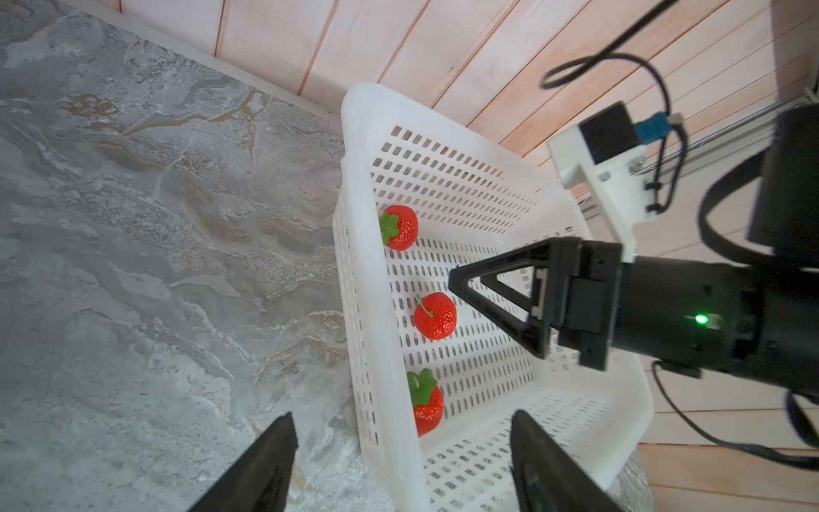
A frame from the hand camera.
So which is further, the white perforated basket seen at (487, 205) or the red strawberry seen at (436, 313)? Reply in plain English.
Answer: Looking at the white perforated basket seen at (487, 205) and the red strawberry seen at (436, 313), the one further back is the white perforated basket.
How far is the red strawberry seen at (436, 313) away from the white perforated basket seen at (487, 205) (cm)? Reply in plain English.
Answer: The white perforated basket seen at (487, 205) lies at a distance from the red strawberry seen at (436, 313) of about 14 centimeters.
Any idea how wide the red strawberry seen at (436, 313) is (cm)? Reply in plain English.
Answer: The real width of the red strawberry seen at (436, 313) is roughly 4 centimeters.
